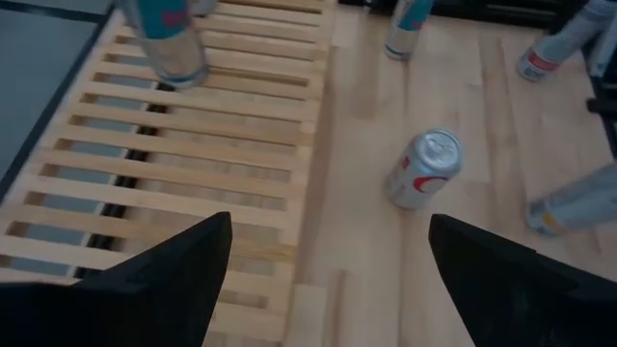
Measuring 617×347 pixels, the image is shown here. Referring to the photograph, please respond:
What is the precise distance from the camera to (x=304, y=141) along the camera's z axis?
11.65 inches

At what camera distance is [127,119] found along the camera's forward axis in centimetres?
30.0

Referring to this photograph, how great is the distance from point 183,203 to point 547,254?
47.2 cm

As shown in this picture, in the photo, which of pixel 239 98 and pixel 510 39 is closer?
pixel 239 98

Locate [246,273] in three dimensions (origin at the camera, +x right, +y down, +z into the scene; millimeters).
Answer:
(-51, 76, 246)

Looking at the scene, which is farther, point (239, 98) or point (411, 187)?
point (411, 187)

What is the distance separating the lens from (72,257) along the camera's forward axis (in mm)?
245

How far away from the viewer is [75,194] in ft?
0.87

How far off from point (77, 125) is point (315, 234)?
295 millimetres

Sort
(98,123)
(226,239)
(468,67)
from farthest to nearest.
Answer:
(468,67) → (98,123) → (226,239)

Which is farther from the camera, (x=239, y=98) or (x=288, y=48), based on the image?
(x=288, y=48)

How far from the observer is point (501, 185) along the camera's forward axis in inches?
18.40

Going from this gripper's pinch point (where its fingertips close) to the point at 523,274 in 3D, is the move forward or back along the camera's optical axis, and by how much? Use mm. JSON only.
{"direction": "back", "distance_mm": 41}

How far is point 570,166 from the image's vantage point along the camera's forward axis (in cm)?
48.5

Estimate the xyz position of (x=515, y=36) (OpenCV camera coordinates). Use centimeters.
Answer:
(39.9, -27.3, 60.2)

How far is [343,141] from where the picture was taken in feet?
1.61

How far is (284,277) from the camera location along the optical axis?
24.5 cm

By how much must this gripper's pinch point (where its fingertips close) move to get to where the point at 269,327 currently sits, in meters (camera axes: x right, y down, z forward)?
(-0.040, 0.092, 0.120)

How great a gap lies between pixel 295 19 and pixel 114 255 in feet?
1.00

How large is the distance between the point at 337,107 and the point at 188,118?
0.28 meters

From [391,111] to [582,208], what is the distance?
0.925ft

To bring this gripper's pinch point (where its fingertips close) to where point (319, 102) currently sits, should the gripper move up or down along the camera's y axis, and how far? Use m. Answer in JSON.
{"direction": "up", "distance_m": 0.093}

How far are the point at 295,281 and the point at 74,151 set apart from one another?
281mm

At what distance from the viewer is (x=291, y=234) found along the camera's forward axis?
259 millimetres

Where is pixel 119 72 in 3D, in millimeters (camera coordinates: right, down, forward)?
(-201, -109, 324)

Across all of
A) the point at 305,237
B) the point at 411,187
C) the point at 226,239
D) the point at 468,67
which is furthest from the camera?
the point at 468,67

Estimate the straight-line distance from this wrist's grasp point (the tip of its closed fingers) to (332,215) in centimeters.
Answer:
33.4
